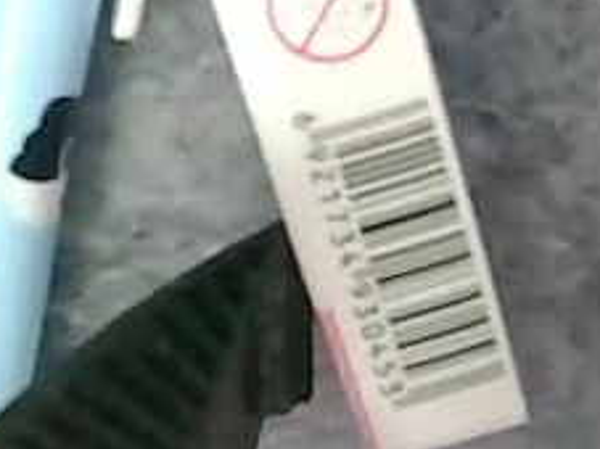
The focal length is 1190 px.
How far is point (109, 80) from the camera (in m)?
0.115
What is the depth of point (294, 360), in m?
0.119
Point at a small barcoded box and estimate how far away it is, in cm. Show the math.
Location: (347, 114)
Edge pixels: (264, 155), (443, 101)
Span in pixels = sqrt((443 - 264)^2 + (155 - 101)^2) = 187 px
Physical span: about 1.7 cm
Depth = focal length * physical span / span in pixels = 1190 * 1.7 / 187 = 10.8 cm
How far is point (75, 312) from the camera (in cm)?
12.2
